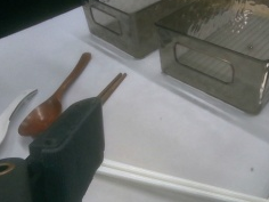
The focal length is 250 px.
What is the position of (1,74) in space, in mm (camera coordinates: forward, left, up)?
(422, 209, 42)

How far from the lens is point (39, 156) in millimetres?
68

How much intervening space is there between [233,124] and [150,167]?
104 mm

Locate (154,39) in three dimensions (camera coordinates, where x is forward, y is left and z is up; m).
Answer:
(0.389, -0.032, 0.097)

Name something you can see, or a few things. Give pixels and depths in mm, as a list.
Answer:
- white chopsticks (198, 186): 222 mm

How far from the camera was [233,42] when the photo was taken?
383mm

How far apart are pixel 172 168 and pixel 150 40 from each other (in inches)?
8.46

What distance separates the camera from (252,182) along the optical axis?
0.217 m

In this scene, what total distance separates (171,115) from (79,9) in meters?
0.392

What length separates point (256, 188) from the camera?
0.211 meters

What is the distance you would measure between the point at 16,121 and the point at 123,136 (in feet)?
0.481

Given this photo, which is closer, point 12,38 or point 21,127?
point 21,127

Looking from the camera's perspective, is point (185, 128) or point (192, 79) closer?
point (185, 128)

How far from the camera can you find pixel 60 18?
0.550 meters

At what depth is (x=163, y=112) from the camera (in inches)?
11.89

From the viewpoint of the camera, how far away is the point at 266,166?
225 mm

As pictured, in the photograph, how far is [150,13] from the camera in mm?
358

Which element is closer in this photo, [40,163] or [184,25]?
[40,163]
